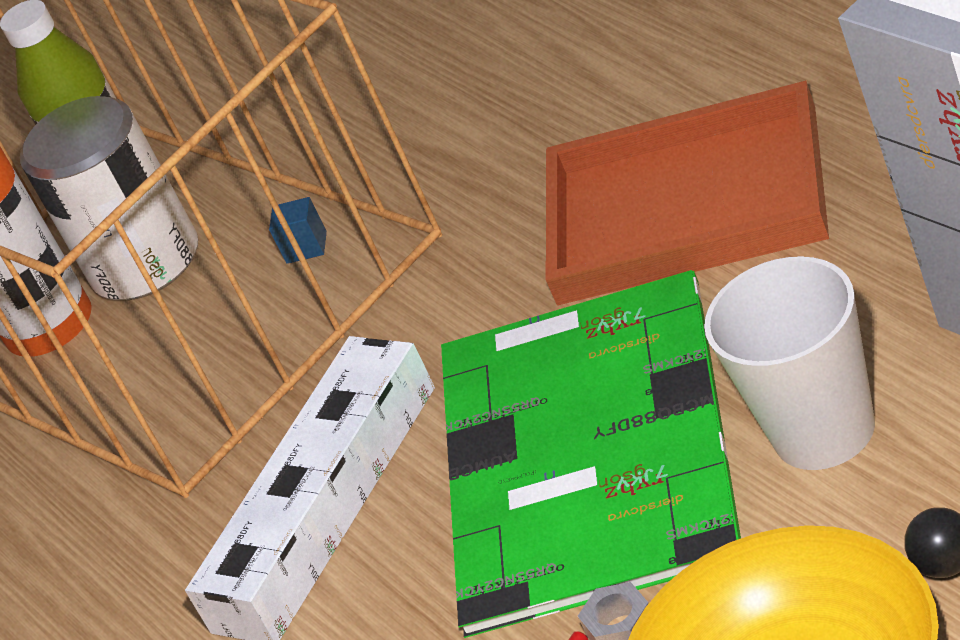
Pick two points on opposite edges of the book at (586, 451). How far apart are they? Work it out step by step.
Real size: about 15.1 cm
Edges: (450, 489), (720, 414)
Apparent size = sqrt((720 - 450)^2 + (489 - 414)^2) = 280 px
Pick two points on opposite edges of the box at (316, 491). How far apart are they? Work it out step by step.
Real size: about 5.6 cm
Edges: (269, 460), (355, 516)
Apparent size = sqrt((355 - 269)^2 + (516 - 460)^2) = 103 px
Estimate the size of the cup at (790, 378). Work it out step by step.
Real size: about 10.9 cm
Edges: (771, 261), (805, 469)
Apparent size = sqrt((805 - 771)^2 + (469 - 261)^2) = 211 px
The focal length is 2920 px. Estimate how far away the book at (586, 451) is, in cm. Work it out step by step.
Depth = focal length * real size / apparent size = 2920 * 15.1 / 280 = 157.5 cm
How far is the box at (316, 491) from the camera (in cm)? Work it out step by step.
Depth = focal length * real size / apparent size = 2920 * 5.6 / 103 = 158.8 cm
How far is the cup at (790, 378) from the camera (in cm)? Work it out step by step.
Depth = focal length * real size / apparent size = 2920 * 10.9 / 211 = 150.8 cm
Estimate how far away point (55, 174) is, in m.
1.74
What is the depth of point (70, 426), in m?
1.70
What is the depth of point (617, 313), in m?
1.63
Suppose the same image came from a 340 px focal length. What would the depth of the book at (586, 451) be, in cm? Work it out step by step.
Depth = focal length * real size / apparent size = 340 * 15.1 / 280 = 18.3 cm
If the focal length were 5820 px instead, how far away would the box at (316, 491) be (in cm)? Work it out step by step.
Depth = focal length * real size / apparent size = 5820 * 5.6 / 103 = 316.4 cm
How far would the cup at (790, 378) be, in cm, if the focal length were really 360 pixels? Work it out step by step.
Depth = focal length * real size / apparent size = 360 * 10.9 / 211 = 18.6 cm
